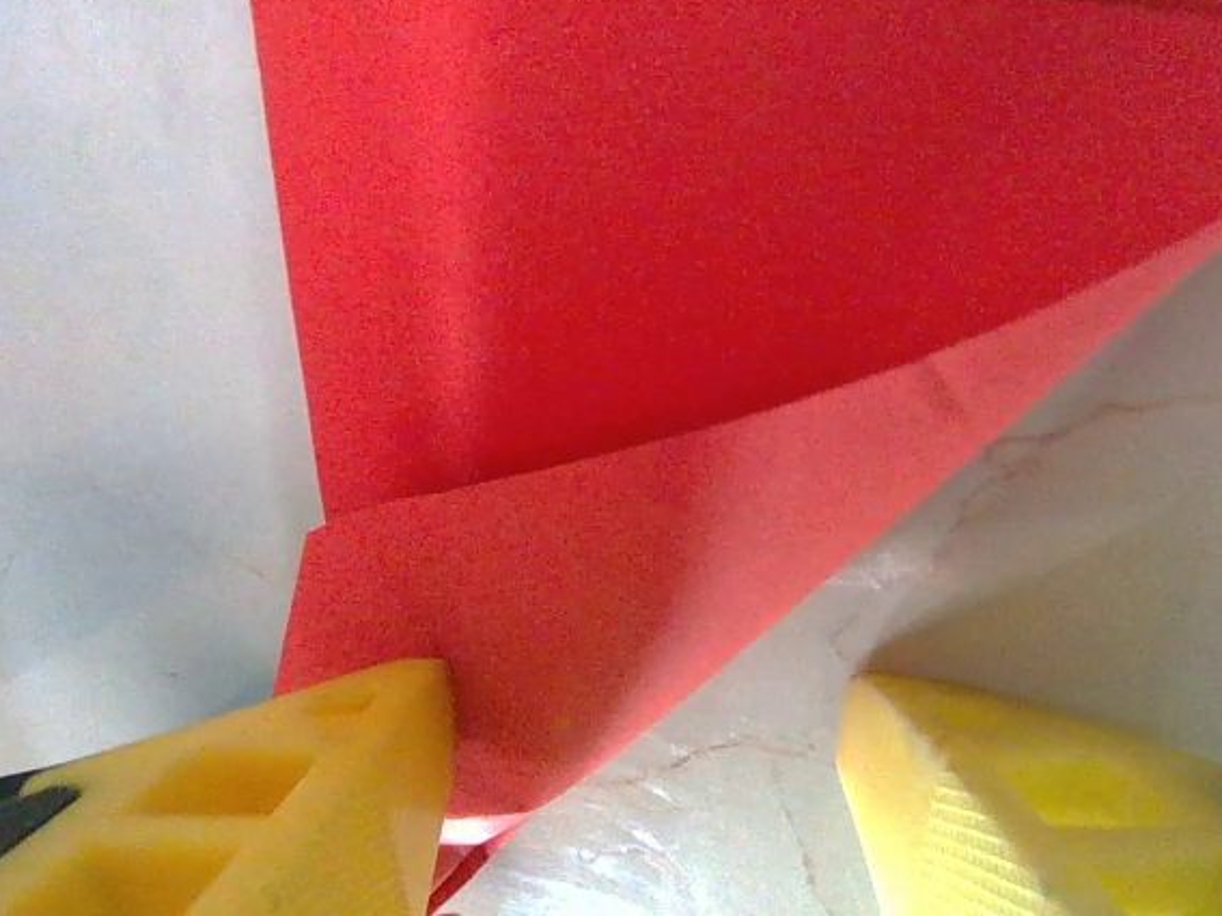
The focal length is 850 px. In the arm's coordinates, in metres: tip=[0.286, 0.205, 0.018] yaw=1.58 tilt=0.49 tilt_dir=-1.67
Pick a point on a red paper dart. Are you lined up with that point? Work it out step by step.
Red paper dart: at (684, 257)
Where the gripper would land: (661, 701)
Gap right in the image ≈ 0.001 m
Gap up in the image ≈ 0.050 m
Image right, in the arm's axes = (cos(yaw), sin(yaw)) = (cos(1.58), sin(1.58)) = (-0.009, 1.000)
Image up, in the arm's axes = (-sin(yaw), cos(yaw)) = (-1.000, -0.009)
Move = gap right × image right + gap up × image up = 0.001 × (-0.009, 1.000) + 0.050 × (-1.000, -0.009) = (-0.050, 0.001) m
Target = tip + move = (0.286, 0.205) + (-0.050, 0.001) = (0.236, 0.206) m
Length of the move = √((-0.050)² + 0.001²) = 0.050 m
Lined up (within 0.02 m)? 0.050 ≥ 0.02, so no
